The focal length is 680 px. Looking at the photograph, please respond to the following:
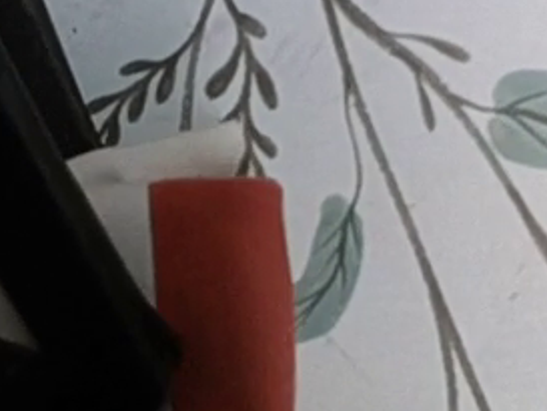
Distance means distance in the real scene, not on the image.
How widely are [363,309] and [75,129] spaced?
0.049 metres

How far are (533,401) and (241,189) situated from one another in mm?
54

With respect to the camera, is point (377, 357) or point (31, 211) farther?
point (377, 357)

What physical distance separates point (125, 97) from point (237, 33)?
0.070 ft

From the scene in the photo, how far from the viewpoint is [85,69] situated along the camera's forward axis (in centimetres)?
11.2

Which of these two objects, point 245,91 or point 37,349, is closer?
point 37,349

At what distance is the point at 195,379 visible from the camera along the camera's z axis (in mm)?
78

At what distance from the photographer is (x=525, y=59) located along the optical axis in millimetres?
97

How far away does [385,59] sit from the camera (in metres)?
0.102

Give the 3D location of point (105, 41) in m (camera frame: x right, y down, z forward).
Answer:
(-0.028, -0.028, 0.112)

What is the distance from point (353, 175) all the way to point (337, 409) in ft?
0.116

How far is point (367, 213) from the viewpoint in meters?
0.101

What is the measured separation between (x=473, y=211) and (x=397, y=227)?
12 millimetres

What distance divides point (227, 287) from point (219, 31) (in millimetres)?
47

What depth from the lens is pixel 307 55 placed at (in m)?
0.104

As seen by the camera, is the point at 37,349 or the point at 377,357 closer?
the point at 37,349

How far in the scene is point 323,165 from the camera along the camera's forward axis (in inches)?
4.05

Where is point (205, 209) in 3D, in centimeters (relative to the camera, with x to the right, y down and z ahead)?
(-0.8, 0.0, 8.1)

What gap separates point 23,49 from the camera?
0.088 m

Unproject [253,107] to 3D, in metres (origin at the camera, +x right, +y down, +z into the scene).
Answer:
(-0.003, -0.015, 0.106)

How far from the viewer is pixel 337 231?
10.2cm
